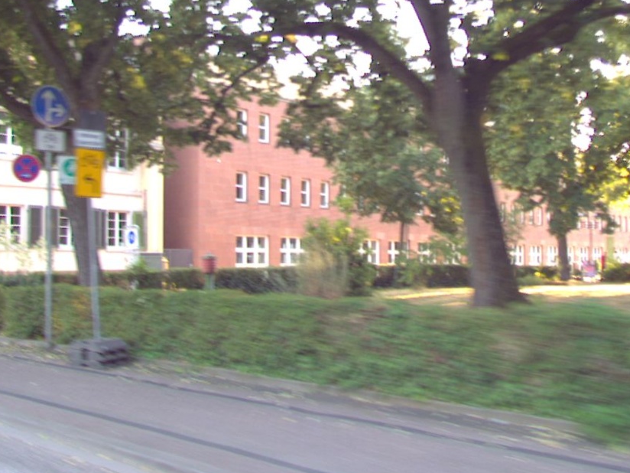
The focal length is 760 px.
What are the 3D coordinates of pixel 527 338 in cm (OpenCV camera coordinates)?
(179, 83, 634)

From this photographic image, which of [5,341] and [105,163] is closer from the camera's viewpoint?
[105,163]

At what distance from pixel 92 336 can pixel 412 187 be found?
48.9 ft

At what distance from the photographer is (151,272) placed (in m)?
20.0

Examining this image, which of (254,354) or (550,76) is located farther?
(550,76)

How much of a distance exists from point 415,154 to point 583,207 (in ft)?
41.8

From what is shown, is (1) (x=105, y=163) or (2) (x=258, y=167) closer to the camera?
(1) (x=105, y=163)

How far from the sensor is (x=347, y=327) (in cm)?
767

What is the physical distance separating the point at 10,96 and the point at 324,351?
26.1ft

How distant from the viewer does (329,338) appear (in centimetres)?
822

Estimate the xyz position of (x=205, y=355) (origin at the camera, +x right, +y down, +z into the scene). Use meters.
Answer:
(-1.32, 1.40, 9.27)

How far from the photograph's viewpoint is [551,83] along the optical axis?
49.9 feet

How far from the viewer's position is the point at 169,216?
36912 millimetres

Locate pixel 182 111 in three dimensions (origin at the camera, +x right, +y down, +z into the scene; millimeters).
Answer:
(-2901, -2670, 16912)

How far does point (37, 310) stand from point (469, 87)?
302 inches

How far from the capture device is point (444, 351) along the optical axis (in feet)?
22.3

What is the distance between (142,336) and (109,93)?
244 inches

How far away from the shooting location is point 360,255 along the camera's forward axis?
63.0 feet

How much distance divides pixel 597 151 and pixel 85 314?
1032 inches

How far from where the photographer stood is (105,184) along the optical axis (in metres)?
10.2

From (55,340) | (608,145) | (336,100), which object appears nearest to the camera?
(55,340)

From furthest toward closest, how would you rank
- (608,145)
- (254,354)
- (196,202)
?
1. (196,202)
2. (608,145)
3. (254,354)

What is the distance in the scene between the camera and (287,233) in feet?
130
